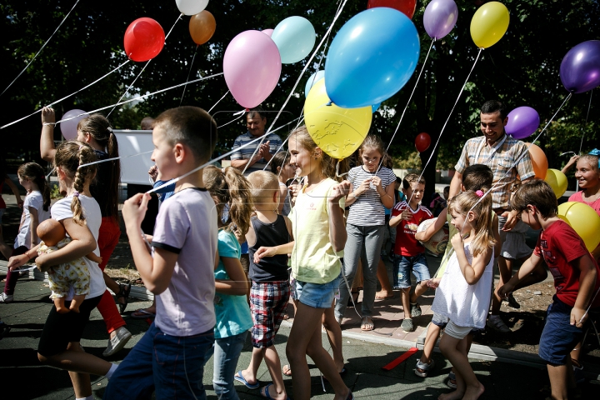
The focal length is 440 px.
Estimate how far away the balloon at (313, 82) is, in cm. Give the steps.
Edges: (324, 70), (304, 92)
True size ≈ 26.2 cm
Size in the image = √((324 - 304)² + (92 - 70)²) = 30 px
Depth = focal length × true size / size in the image = 440 × 26.2 / 30 = 384.3 cm
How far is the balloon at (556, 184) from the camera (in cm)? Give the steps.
Edges: (547, 169), (564, 193)
True size ≈ 30.6 cm
Size in the image = √((564 - 547)² + (193 - 169)²) = 29 px
Depth = focal length × true size / size in the image = 440 × 30.6 / 29 = 464.3 cm
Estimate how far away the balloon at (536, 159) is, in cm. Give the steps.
Edges: (534, 144), (543, 179)
True size ≈ 35.5 cm
Size in the image = √((543 - 534)² + (179 - 144)²) = 36 px
Depth = focal length × true size / size in the image = 440 × 35.5 / 36 = 433.9 cm
